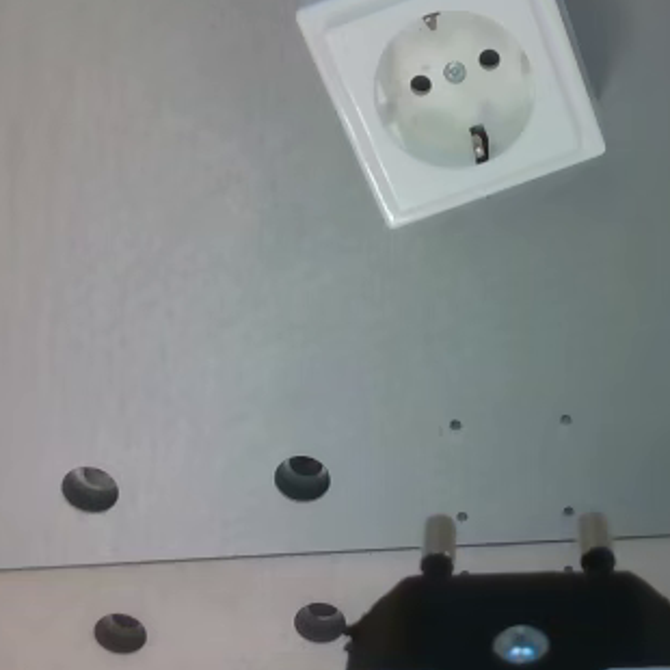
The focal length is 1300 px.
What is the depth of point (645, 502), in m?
0.440
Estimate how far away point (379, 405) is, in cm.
41.9
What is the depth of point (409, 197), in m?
0.333
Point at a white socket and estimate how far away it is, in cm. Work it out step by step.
Position in the image: (435, 31)
Edge pixels: (337, 102), (564, 21)
Apparent size = √((564 - 337)² + (102 - 21)²) = 241 px
Real size ≈ 5.9 cm
Distance = focal length × real size / apparent size = 1300 × 5.9 / 241 = 31.8 cm
